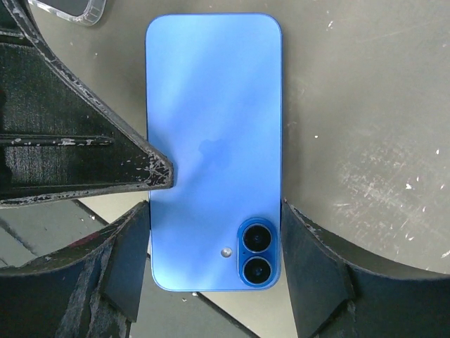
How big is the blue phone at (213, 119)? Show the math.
Physical size ≈ 14.4 cm
Endpoints: (213, 14), (213, 290)
Apparent size = 290 - 14 = 276 px
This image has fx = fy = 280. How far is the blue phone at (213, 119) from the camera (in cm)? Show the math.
Depth = focal length · physical size / apparent size = 280 · 14.4 / 276 = 14.6 cm
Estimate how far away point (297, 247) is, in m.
0.11
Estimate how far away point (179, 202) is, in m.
0.15
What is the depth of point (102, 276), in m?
0.08
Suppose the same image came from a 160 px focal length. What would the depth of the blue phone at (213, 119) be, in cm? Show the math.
Depth = focal length · physical size / apparent size = 160 · 14.4 / 276 = 8.3 cm
